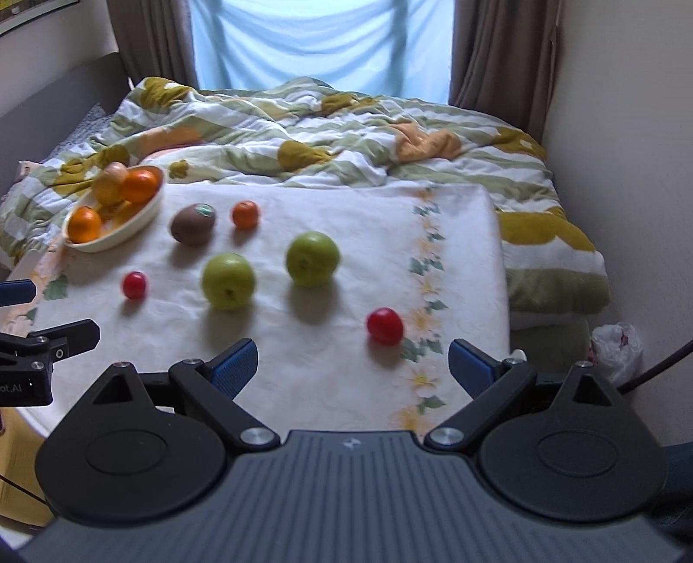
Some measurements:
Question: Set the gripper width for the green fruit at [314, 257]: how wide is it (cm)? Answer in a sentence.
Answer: The real width of the green fruit at [314, 257] is roughly 4.7 cm.

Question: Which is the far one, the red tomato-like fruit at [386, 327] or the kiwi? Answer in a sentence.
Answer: Given the red tomato-like fruit at [386, 327] and the kiwi, the farther one from the lens is the kiwi.

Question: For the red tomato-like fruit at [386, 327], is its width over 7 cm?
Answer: No

